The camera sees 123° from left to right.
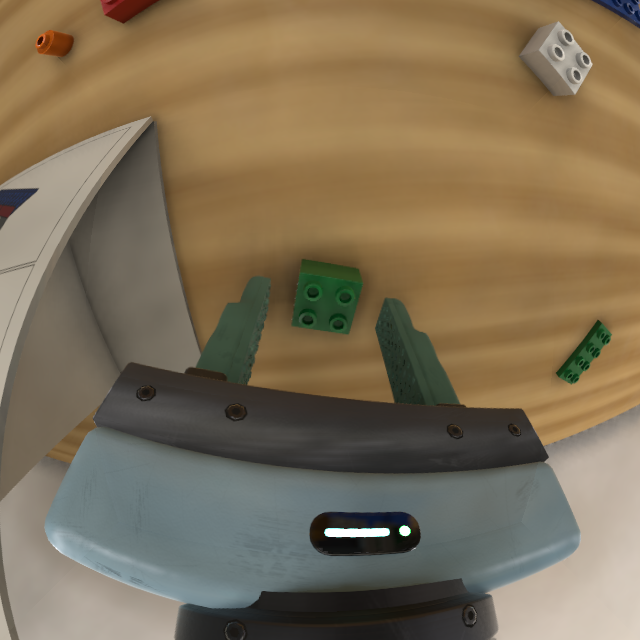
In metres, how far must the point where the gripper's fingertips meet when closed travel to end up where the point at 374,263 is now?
0.036

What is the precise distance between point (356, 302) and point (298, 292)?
0.098 ft

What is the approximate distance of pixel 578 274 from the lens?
158mm

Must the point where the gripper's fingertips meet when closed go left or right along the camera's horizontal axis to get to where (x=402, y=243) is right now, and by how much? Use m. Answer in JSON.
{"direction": "right", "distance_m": 0.042}

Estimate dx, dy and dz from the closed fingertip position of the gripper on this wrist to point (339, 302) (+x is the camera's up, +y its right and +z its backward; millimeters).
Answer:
(0, 7, 7)

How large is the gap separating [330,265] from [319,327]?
3.4cm

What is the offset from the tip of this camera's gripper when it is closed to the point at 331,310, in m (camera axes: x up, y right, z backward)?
(-0.003, 0.003, -0.001)

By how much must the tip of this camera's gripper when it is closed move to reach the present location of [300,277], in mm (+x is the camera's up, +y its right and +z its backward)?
(12, -12, 9)

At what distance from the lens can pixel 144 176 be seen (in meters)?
0.127

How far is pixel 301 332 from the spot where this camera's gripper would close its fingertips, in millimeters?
38

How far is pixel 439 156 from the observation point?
127 mm

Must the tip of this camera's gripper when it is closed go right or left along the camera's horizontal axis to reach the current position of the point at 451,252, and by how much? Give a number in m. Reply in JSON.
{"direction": "right", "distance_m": 0.072}

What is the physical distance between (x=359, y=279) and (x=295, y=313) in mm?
37

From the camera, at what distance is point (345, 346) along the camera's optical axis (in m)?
0.190

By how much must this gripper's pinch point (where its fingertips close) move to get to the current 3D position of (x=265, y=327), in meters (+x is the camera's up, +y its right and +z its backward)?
(-0.013, -0.036, -0.029)

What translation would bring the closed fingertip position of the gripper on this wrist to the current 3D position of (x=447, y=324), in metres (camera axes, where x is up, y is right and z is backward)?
(-0.011, 0.080, -0.028)

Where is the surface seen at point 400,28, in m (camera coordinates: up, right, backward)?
(0.140, 0.039, -0.091)

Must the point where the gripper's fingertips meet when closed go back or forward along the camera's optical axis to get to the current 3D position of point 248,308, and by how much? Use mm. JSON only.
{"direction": "back", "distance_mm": 38}

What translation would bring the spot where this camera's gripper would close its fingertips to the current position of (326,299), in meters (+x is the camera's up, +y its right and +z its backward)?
(0.002, 0.000, 0.003)

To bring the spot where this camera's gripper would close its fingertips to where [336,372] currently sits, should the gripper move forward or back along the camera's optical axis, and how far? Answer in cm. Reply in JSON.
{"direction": "forward", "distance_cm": 4.9}
